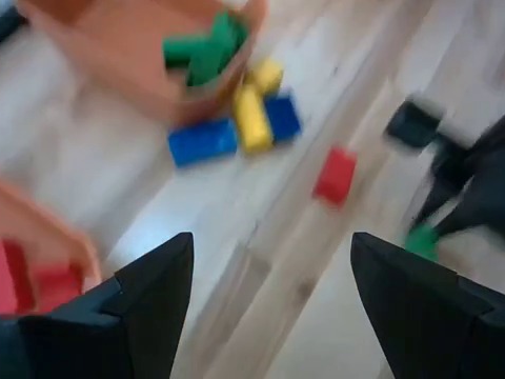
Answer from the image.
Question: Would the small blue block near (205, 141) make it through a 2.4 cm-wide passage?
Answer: nope

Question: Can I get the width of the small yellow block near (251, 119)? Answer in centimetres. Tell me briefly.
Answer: It's about 3.0 cm across.

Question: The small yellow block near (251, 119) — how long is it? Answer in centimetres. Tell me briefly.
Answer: 6.7 cm end to end.

